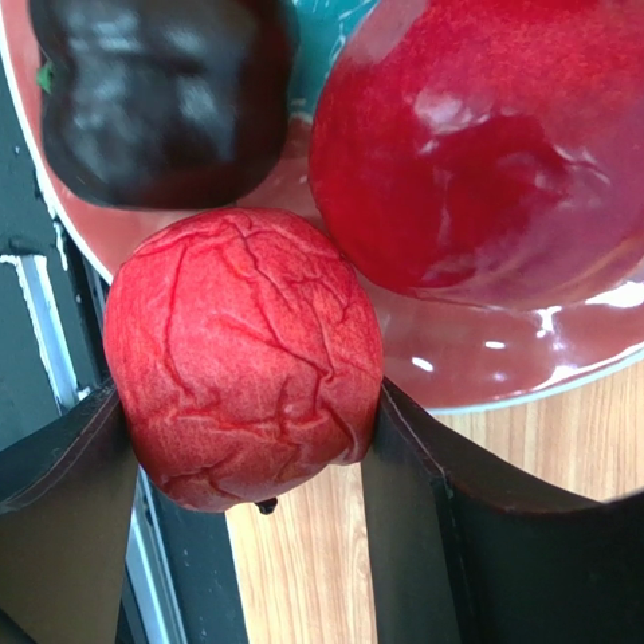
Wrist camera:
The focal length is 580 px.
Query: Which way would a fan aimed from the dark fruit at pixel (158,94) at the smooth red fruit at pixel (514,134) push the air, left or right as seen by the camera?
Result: right
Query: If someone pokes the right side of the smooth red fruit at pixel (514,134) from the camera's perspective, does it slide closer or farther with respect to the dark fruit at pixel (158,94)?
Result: closer
